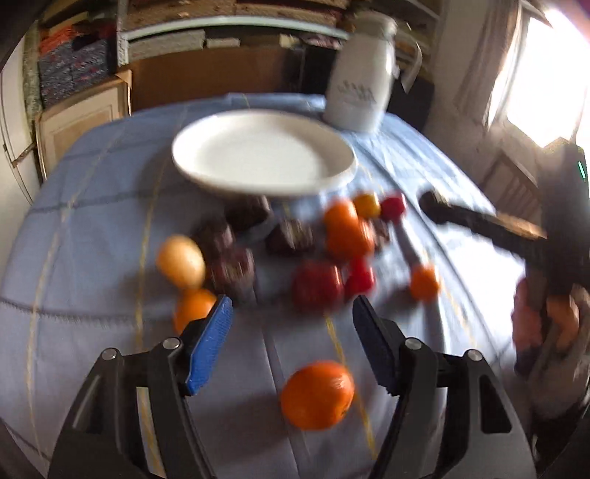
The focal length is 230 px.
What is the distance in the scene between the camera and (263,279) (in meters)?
0.198

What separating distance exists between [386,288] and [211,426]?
197 mm

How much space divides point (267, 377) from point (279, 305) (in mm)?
62

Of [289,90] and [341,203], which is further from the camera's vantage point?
[289,90]

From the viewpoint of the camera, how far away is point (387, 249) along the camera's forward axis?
24.2 centimetres

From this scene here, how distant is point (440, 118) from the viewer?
3.786ft

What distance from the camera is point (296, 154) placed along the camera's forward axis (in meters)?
0.334

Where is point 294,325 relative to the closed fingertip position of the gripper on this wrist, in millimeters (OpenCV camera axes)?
(3, 33, 44)

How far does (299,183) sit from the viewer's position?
0.284 meters

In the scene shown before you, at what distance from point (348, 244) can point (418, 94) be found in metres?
1.510

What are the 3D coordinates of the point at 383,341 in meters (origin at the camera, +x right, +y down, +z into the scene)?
(0.035, 0.037, 0.075)

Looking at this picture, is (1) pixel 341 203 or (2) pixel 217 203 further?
(2) pixel 217 203

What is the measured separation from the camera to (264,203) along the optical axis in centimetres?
20.5

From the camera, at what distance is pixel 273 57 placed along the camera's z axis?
0.866 metres

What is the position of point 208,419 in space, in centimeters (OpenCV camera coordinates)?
(-5.9, 12.5, 11.5)

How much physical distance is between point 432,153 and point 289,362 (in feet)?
1.847

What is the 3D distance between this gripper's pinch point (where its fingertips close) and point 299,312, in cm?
5.7

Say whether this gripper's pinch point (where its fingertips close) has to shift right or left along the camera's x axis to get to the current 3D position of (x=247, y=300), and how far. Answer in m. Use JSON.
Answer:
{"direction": "left", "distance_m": 0.036}

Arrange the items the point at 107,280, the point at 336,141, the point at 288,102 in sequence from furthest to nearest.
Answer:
1. the point at 288,102
2. the point at 336,141
3. the point at 107,280

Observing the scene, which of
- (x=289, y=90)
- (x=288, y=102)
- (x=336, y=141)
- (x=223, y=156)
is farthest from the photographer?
(x=289, y=90)

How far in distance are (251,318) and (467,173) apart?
5.495 feet

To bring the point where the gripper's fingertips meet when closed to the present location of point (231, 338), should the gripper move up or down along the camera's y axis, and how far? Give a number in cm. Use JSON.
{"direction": "down", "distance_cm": 3.9}

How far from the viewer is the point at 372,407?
133mm

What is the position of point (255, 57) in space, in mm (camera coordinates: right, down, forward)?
(-178, -922, 839)

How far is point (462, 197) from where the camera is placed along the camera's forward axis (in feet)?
1.183

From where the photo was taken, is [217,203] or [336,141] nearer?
[217,203]

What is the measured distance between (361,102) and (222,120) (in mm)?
285
